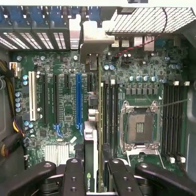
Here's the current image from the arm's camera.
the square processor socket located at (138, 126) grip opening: 5.0 centimetres
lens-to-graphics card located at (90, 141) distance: 13.6 centimetres
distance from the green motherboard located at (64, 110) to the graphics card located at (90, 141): 16.6 centimetres
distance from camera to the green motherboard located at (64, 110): 29.6 centimetres
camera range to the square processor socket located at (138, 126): 30.5 centimetres
